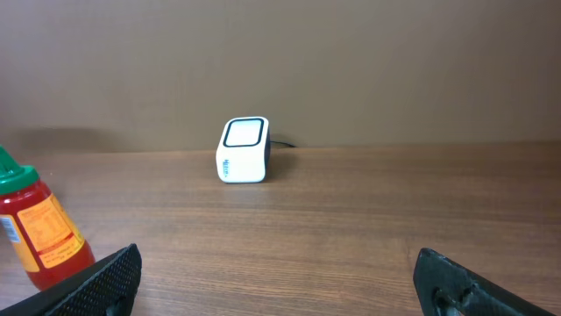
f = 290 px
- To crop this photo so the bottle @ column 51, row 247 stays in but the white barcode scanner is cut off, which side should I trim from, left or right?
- Right
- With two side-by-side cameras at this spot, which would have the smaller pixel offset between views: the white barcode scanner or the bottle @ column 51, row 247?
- The white barcode scanner
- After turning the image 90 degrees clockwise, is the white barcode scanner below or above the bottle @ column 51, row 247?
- Below
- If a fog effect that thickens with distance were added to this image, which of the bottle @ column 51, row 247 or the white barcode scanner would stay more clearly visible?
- The bottle
